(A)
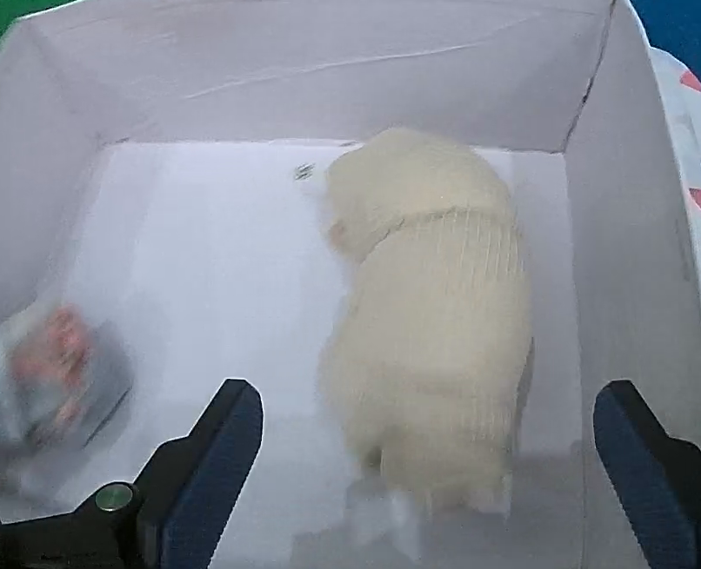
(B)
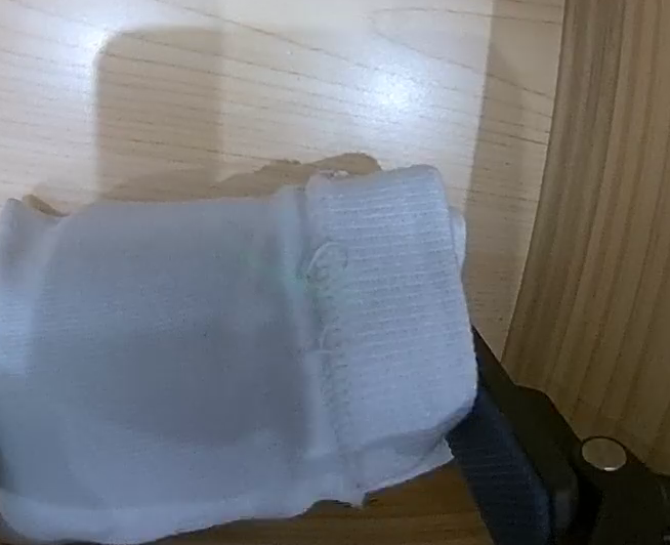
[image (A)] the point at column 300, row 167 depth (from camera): 30 cm.
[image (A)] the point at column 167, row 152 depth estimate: 31 cm.
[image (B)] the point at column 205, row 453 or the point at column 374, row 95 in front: The point at column 205, row 453.
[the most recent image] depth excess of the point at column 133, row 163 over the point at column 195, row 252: 4 cm.
